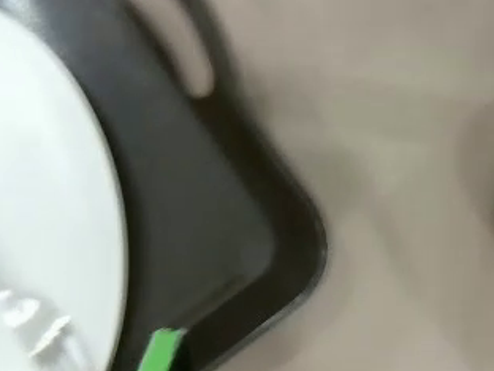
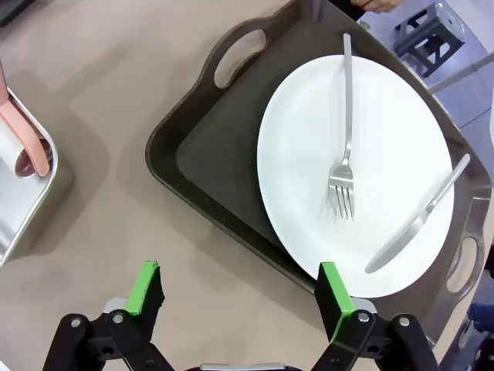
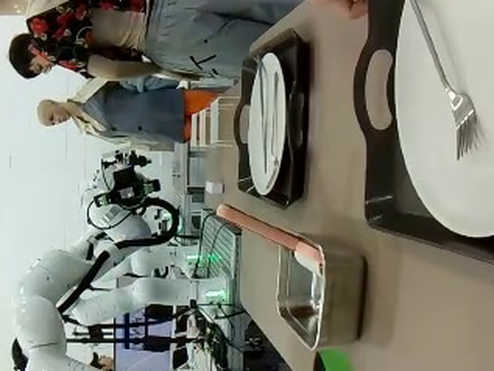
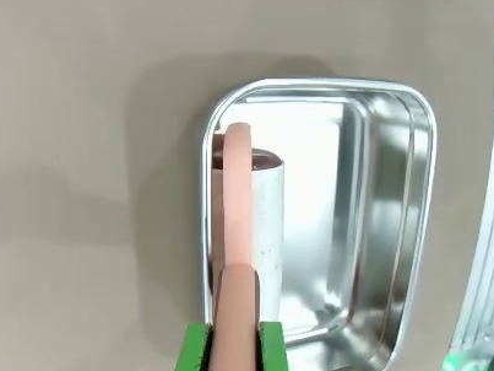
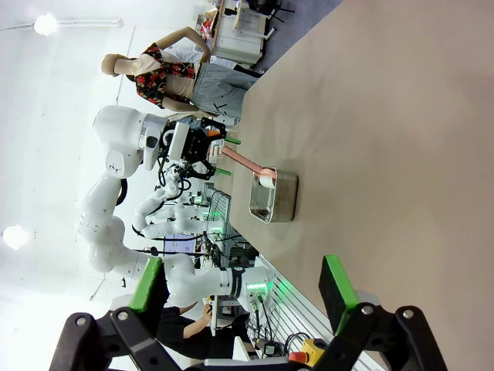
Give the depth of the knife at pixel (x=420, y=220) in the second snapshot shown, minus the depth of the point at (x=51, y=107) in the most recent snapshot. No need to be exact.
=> -153 inches
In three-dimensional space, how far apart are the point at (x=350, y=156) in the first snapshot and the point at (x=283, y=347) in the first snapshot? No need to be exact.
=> 4 inches
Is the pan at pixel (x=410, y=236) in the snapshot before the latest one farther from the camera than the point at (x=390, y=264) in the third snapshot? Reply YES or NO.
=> NO
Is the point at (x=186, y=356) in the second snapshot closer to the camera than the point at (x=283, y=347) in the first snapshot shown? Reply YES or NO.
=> YES
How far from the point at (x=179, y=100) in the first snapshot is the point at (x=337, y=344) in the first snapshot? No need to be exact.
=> 6 inches
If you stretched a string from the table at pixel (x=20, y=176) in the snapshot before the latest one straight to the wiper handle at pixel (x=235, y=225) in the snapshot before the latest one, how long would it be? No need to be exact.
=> 5 inches
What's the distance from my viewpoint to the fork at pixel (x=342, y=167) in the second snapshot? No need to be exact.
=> 11 inches
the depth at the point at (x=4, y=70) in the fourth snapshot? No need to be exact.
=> 8 inches
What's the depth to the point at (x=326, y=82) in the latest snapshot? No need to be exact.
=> 20 inches
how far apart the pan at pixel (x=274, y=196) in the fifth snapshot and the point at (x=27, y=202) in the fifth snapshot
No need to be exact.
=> 218 inches
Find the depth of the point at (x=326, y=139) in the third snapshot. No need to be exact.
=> 31 inches
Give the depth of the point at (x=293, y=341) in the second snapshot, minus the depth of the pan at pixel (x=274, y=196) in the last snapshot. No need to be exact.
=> -13 inches
